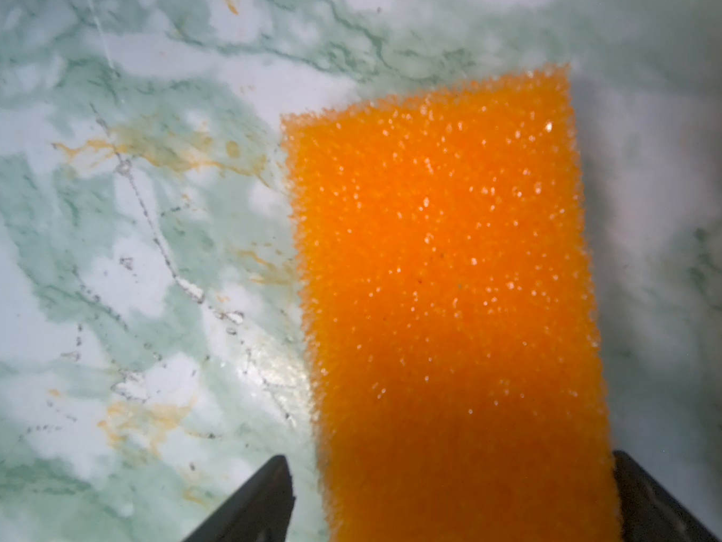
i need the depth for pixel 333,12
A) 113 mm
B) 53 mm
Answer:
A)
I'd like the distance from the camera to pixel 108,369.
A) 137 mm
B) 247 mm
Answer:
A)
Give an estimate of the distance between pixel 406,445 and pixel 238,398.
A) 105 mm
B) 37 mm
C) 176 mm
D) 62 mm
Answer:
D)
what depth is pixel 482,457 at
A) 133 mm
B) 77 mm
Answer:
B)
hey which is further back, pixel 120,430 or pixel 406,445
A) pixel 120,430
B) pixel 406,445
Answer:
A)
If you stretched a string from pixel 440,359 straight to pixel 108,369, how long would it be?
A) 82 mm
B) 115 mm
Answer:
B)
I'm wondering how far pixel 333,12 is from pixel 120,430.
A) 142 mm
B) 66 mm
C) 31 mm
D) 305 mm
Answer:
A)
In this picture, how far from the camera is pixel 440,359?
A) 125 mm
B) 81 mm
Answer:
B)
